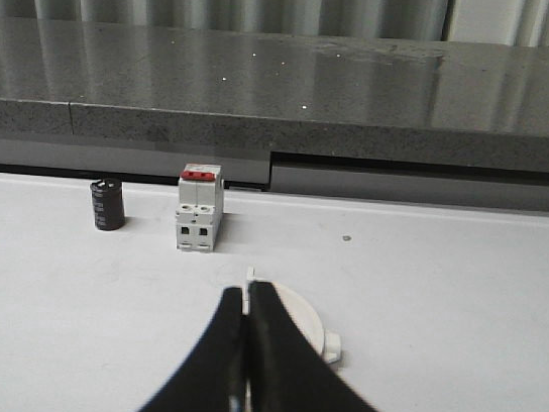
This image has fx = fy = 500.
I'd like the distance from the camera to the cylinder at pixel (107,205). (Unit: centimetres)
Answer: Roughly 49.8 cm
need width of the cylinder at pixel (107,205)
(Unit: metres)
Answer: Roughly 0.029 m
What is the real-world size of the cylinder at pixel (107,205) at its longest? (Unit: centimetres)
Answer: Roughly 5.5 cm
